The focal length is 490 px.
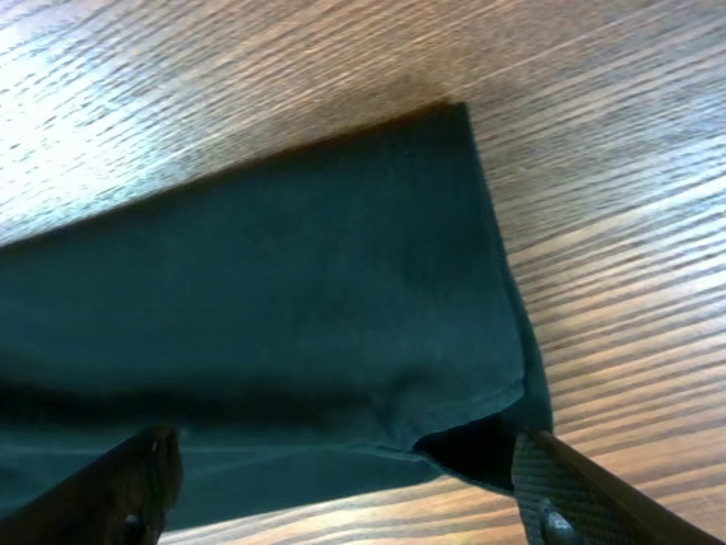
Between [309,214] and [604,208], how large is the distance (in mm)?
93

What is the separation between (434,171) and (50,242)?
0.446 feet

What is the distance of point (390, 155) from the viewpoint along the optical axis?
14.5 centimetres

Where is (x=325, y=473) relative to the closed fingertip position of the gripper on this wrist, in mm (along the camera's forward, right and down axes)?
(125, -13, 55)

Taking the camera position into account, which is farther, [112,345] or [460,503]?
[460,503]

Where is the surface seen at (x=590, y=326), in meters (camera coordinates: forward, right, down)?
(0.178, 0.081, 0.019)

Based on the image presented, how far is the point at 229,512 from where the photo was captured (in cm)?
24.0

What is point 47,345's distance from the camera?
0.610 ft

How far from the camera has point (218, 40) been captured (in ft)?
0.45

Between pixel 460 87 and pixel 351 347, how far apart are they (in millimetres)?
93

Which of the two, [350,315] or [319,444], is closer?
[350,315]

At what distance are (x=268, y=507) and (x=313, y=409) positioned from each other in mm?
81

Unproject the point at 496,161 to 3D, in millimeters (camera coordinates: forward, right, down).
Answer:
(150, 40, -34)

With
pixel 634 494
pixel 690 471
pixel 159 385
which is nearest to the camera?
pixel 634 494

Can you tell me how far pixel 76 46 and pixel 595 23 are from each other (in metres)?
0.15

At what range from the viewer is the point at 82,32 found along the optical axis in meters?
0.14

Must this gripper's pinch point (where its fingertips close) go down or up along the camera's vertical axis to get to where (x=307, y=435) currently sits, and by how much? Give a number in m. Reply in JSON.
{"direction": "down", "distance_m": 0.030}

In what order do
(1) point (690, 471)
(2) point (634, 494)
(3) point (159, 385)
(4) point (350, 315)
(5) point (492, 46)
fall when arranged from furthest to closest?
(1) point (690, 471) > (3) point (159, 385) > (4) point (350, 315) > (5) point (492, 46) > (2) point (634, 494)

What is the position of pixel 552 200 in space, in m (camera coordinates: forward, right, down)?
(0.155, 0.059, -0.022)

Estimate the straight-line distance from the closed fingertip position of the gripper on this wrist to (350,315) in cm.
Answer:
7.8

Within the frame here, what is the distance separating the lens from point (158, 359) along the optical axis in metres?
0.19

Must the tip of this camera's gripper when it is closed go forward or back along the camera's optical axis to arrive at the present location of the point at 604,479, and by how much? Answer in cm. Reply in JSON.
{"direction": "back", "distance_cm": 2.2}

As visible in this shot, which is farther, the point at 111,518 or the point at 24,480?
the point at 24,480

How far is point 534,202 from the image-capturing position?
15.6 cm

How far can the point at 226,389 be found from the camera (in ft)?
0.62

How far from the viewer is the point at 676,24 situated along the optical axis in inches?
5.12

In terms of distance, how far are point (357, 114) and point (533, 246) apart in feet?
0.23
